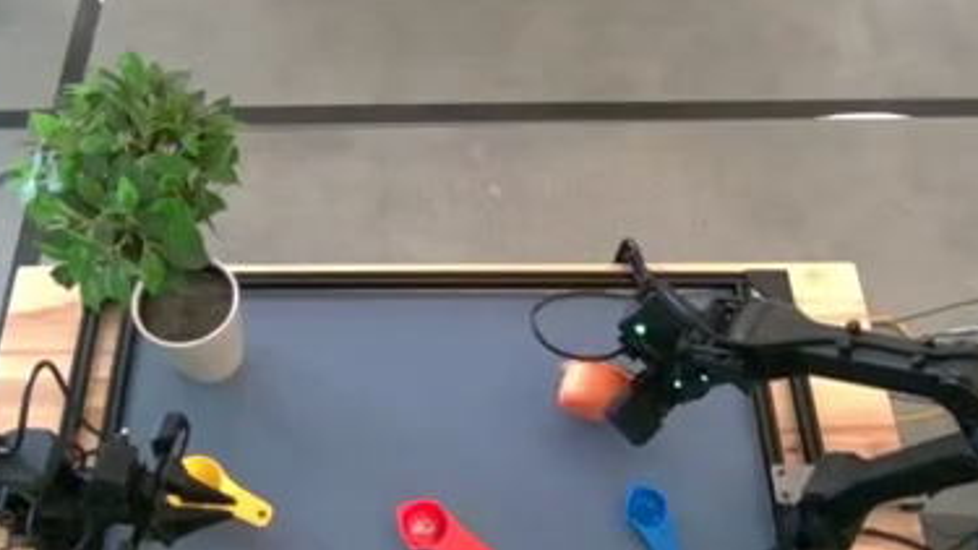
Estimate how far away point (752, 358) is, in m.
0.783
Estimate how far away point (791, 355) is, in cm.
76.2
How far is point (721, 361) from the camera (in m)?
0.802
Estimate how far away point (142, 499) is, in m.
0.857
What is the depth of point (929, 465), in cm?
78.7
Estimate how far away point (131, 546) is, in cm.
80.0
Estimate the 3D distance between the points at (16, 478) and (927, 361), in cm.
81.4
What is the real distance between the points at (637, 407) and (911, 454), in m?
0.273
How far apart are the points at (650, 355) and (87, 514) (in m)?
0.626
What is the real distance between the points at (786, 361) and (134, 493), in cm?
64.3
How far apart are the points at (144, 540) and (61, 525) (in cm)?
15.0
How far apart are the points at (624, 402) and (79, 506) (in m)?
0.595
